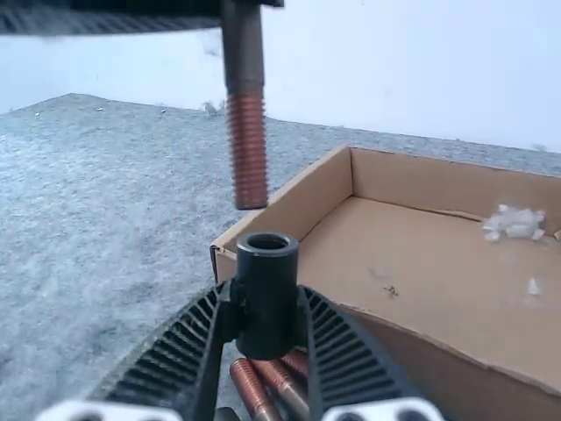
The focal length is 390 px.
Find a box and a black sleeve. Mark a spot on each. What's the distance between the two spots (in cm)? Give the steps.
Box: pixel (412, 262), depth: about 22.9 cm
Black sleeve: pixel (266, 285), depth: about 11.3 cm
Difference across the image: about 7.8 cm
Depth difference = 22.9 - 11.3 = 11.6 cm
Total distance = sqrt(difference across the image^2 + depth difference^2) = sqrt(7.8^2 + 11.6^2) = 14.0 cm
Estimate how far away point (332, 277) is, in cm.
22.0
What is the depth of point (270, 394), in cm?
15.7
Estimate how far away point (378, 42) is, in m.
0.401
